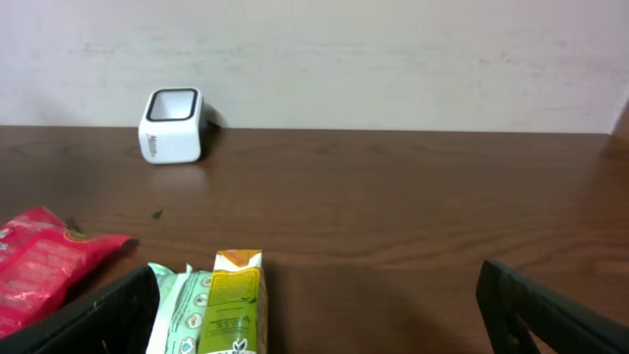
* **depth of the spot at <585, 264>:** 12.5 in
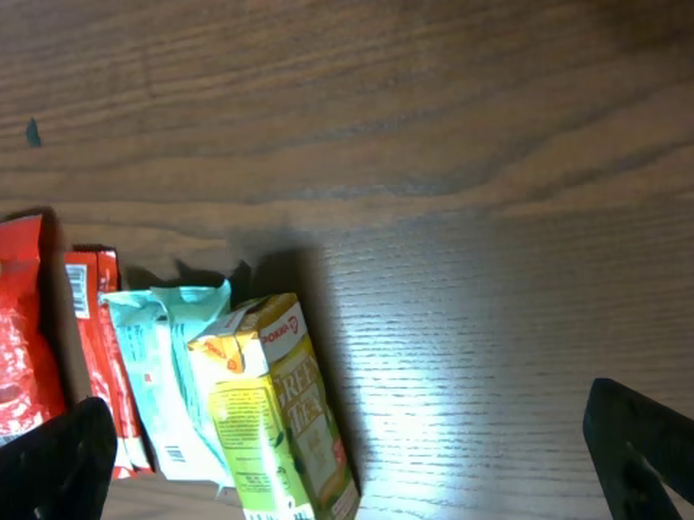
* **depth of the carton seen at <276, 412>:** 8.3 in
